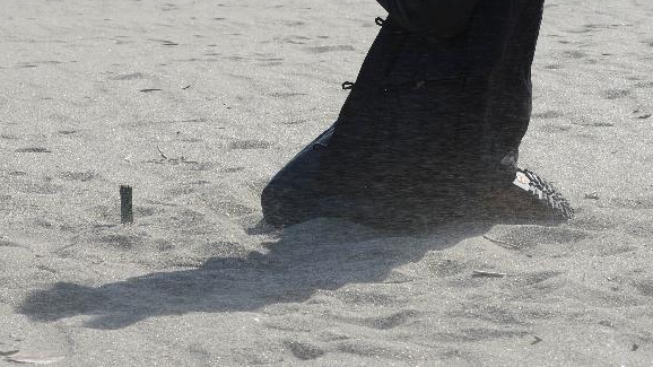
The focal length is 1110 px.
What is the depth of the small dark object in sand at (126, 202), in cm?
394.5
